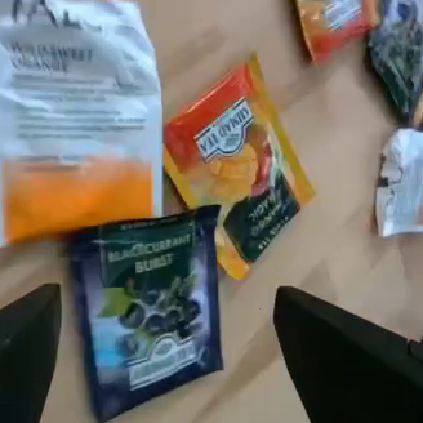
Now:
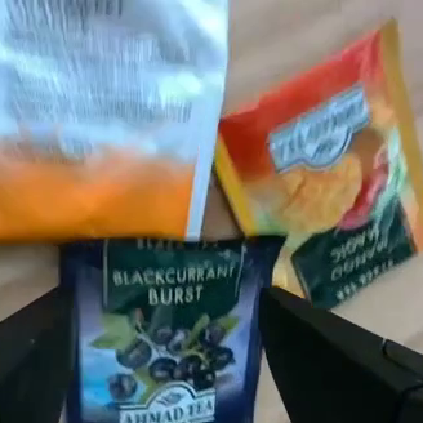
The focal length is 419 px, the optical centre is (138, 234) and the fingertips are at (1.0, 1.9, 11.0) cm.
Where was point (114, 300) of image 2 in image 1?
[110, 275]
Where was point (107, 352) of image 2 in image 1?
[112, 319]
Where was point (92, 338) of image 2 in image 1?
[98, 310]
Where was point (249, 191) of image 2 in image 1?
[188, 177]
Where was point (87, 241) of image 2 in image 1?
[86, 231]
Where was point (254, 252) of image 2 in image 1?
[200, 221]
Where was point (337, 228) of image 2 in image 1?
[249, 197]
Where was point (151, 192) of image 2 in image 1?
[124, 187]
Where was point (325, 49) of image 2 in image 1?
[216, 74]
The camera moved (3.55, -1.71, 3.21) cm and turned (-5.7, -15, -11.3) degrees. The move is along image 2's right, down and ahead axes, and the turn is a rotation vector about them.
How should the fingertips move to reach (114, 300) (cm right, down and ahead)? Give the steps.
In image 1: (110, 275)
Lens distortion: small
Corrected for the turn = (110, 275) rotated by (5.7, 15, 11.3) degrees = (217, 238)
Disparity in x = 217 - 114 = 103 px
Pixels from centre = 217 - 138 = 79 px
Depth = (focal length * move right - pixels from centre * move ahead) / disparity = (419 * 3.55 - 79 * 3.21) / 103 = (1487.45 - 253.59) / 103 = 1233.86 / 103 = 12.0 cm
Right of the camera = (x - centre x) * depth / focal length = (114 - 138) * 12.0 / 419 = -0.7 cm
Down from the camera = (y - centre y) * depth / focal length = (300 - 234) * 12.0 / 419 = 1.9 cm
Offset = (right, down, depth) - fingertips = (-0.7, 1.9, 12.0) - (1.0, 1.9, 11.0) = (-1.7, 0.0, 1.0) cm
Would closing now pinch that exact spot? maybe
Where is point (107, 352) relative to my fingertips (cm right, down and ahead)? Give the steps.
In image 1: (112, 319)
Lens distortion: small
Corrected for the turn = (112, 319) rotated by (5.7, 15, 11.3) degrees = (210, 281)
Disparity in x = 210 - 107 = 103 px
Pixels from centre = 210 - 138 = 72 px
Depth = (focal length * move right - pixels from centre * move ahead) / disparity = (419 * 3.55 - 72 * 3.21) / 103 = (1487.45 - 231.12) / 103 = 1256.33 / 103 = 12.2 cm
Right of the camera = (x - centre x) * depth / focal length = (107 - 138) * 12.2 / 419 = -0.9 cm
Down from the camera = (y - centre y) * depth / focal length = (352 - 234) * 12.2 / 419 = 3.4 cm
Offset = (right, down, depth) - fingertips = (-0.9, 3.4, 12.2) - (1.0, 1.9, 11.0) = (-1.9, 1.5, 1.2) cm
Would closing now pinch that exact spot? no
